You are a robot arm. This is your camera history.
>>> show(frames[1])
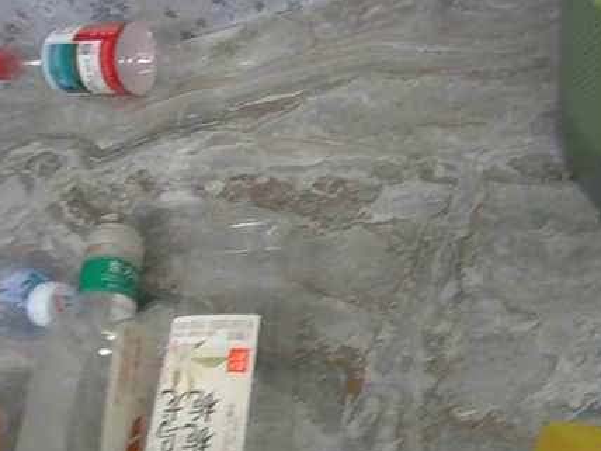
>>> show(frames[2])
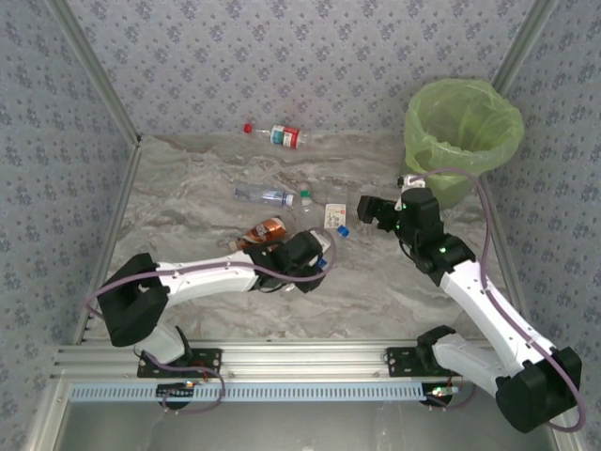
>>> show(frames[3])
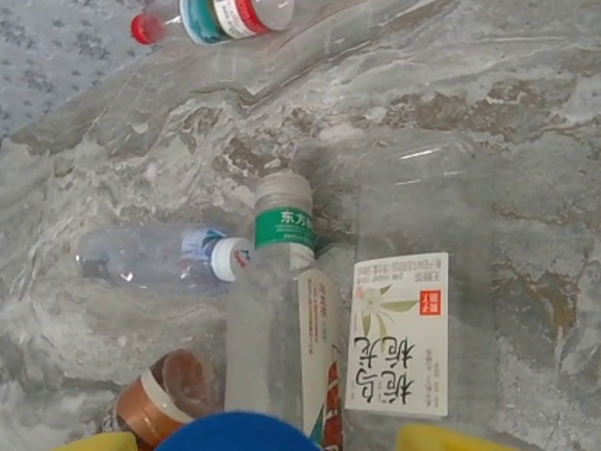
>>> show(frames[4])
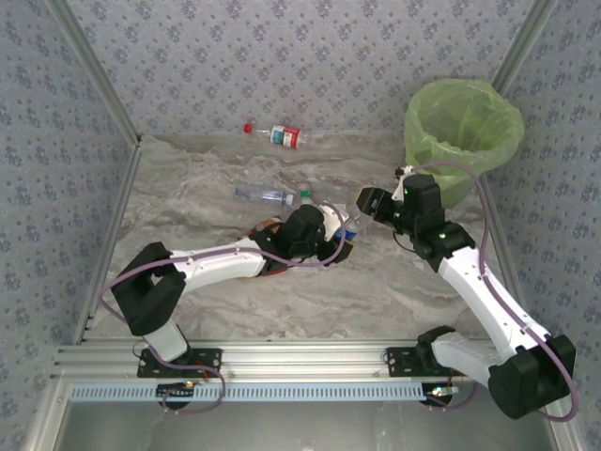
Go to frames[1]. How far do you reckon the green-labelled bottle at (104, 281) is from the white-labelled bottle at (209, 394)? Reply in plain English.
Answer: I get 11.5cm.
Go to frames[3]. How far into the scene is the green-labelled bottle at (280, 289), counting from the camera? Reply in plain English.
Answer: That's 32.6cm.
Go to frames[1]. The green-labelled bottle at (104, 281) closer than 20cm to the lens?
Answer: no
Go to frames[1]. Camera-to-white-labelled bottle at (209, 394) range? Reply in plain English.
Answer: About 28.0cm from the camera.
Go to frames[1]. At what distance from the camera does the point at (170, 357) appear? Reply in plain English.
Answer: Maybe 30.0cm.
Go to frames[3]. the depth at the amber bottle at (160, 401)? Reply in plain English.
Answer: 34.2cm or so.
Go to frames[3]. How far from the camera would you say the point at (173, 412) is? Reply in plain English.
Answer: Approximately 34.0cm.
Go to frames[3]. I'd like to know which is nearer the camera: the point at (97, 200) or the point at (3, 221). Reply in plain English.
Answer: The point at (97, 200), it seems.
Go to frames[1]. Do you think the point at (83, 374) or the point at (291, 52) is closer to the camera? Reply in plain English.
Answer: The point at (83, 374), by the look of it.
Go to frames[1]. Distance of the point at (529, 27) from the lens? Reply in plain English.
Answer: Somewhere near 42.5cm.
